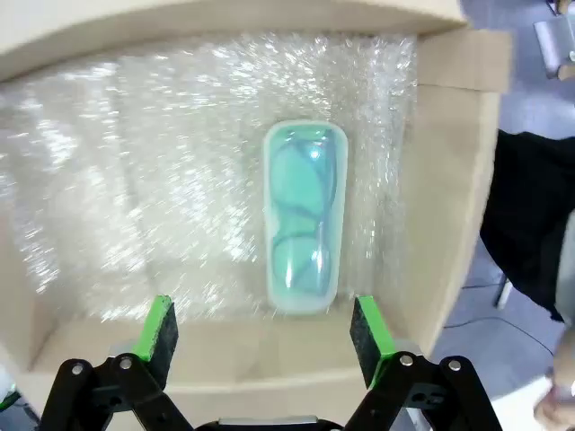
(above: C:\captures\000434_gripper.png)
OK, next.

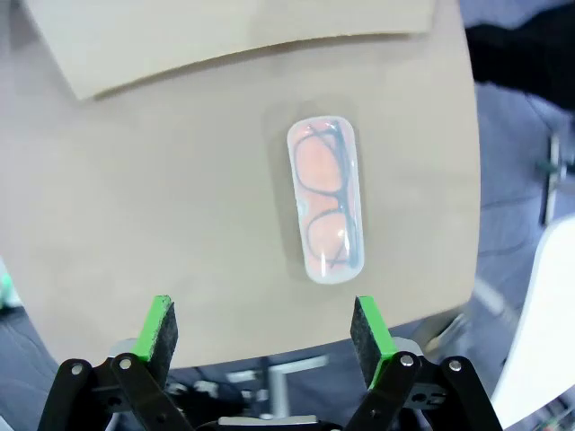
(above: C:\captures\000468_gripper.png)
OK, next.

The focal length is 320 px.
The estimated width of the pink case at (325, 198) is 6.5 cm.
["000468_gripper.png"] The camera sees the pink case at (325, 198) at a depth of 31.9 cm.
